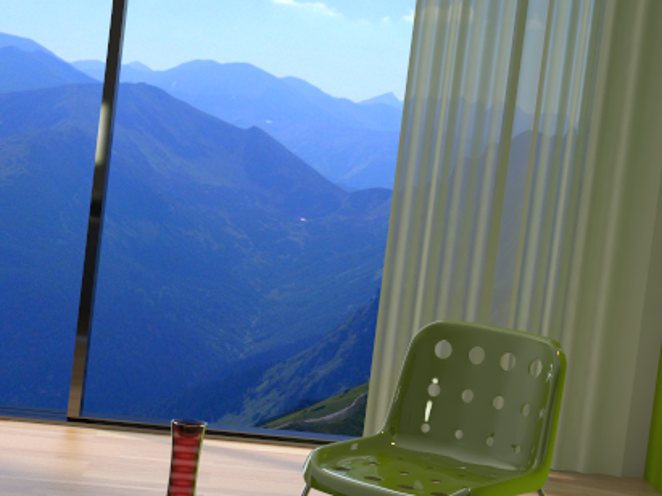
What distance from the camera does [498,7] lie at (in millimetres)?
5367

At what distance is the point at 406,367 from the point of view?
3.68 metres

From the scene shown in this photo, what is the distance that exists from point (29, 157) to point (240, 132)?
5.32 ft

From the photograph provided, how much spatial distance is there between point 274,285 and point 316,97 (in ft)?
5.13

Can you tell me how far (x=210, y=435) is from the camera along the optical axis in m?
5.55

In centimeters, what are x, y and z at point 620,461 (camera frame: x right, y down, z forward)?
(112, 83, 546)

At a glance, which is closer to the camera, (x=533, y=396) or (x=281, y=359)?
(x=533, y=396)

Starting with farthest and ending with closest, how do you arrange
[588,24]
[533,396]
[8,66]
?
1. [8,66]
2. [588,24]
3. [533,396]

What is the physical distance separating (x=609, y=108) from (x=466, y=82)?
1.83ft

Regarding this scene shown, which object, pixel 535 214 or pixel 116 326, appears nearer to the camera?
pixel 535 214

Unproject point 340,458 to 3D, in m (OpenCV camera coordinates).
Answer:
(0.03, 0.50, 3.46)

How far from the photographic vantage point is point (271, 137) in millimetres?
11668

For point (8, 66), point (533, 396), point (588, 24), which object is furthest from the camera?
point (8, 66)

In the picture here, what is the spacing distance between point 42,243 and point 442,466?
27.6 feet

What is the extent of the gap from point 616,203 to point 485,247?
1.75 feet

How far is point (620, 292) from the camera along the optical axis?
5439 mm

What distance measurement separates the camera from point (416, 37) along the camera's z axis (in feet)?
17.6

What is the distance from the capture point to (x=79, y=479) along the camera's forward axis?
4.74m

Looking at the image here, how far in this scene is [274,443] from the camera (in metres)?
5.56

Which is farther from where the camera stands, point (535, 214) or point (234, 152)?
point (234, 152)

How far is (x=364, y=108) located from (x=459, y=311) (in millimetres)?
6338

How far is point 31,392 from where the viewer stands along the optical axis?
1166 centimetres

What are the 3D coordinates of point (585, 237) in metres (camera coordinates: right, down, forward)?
(0.97, -0.04, 5.41)
